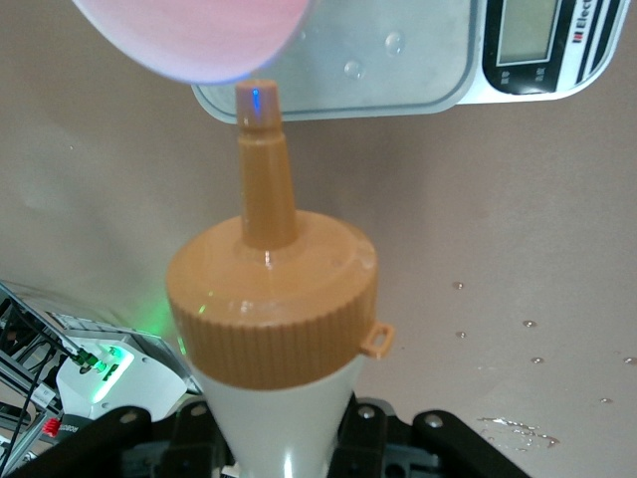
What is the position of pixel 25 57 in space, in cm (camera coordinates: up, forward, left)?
(13.2, 27.5, 21.3)

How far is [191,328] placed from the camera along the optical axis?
8.0 cm

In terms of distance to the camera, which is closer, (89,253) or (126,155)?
(126,155)

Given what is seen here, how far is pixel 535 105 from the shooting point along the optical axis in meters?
0.202

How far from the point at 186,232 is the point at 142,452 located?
282mm

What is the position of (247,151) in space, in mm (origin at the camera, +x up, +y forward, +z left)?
(19, 80, 15)

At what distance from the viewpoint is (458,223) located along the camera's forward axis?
269 millimetres

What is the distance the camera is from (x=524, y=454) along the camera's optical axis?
485 mm

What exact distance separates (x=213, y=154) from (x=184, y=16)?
0.176 m

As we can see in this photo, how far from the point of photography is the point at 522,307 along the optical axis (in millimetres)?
306

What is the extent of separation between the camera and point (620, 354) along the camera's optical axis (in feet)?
1.023

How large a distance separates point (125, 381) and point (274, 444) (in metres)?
0.566

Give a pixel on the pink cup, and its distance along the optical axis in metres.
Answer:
(194,35), 0.115 metres

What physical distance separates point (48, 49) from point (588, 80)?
0.328 metres

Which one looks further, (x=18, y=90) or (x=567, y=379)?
(x=567, y=379)

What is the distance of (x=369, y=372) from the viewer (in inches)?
17.74

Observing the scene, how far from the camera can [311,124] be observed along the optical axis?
0.814 ft

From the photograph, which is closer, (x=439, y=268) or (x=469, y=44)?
(x=469, y=44)
